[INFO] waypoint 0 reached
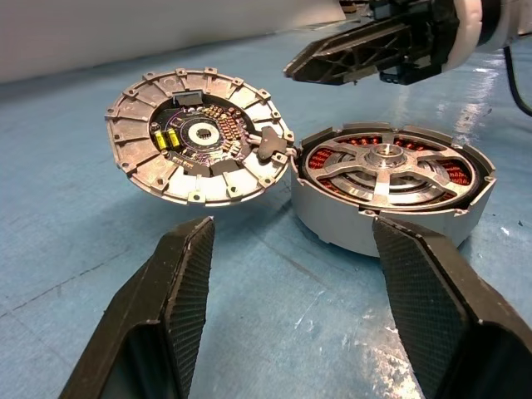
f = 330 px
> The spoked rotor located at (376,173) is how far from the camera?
Close to 16.0 centimetres.
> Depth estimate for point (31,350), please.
About 11.8 centimetres.
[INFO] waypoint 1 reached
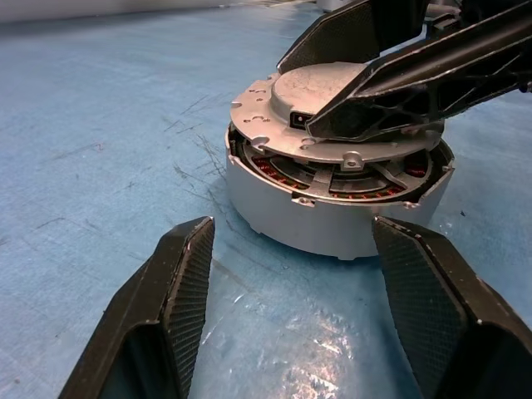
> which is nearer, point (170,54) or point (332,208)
Point (332,208) is closest.
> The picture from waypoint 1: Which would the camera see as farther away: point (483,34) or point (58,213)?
Point (58,213) lies farther out.
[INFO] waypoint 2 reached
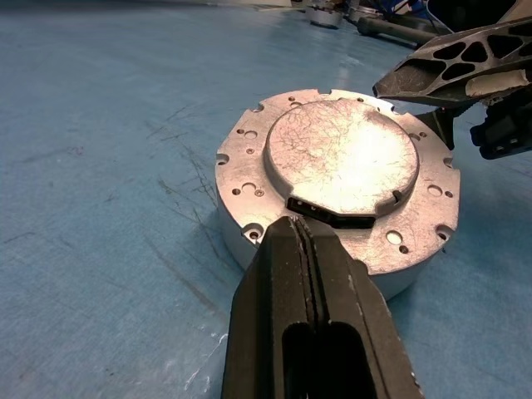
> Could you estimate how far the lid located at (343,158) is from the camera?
The lid located at (343,158) sits about 12.2 centimetres away.
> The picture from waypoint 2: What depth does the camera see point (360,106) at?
14.0 centimetres.
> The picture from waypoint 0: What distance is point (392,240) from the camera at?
Maybe 9.9 centimetres.
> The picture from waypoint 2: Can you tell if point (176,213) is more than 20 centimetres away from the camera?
No
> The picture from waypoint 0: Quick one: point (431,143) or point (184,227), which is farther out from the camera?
Probably point (431,143).
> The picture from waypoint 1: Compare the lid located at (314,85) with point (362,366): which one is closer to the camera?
Closer: point (362,366)
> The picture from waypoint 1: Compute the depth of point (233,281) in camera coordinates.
About 11.6 centimetres.
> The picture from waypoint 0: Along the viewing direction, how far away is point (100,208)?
Estimated at 19.4 centimetres.
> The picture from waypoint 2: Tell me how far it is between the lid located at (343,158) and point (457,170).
Estimated: 4.8 centimetres.
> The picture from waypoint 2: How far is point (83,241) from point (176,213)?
It's about 4.0 centimetres.
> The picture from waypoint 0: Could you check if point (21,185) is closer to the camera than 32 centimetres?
Yes
